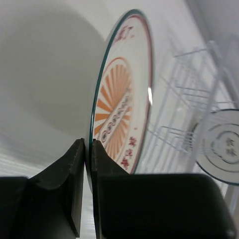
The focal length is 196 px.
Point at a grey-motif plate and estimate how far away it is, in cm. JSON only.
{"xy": [229, 147], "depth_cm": 45.9}
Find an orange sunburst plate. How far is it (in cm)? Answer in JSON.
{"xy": [124, 107], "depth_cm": 21.5}
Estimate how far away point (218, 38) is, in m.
0.54
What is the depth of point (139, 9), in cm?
32.6
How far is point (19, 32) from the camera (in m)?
0.21
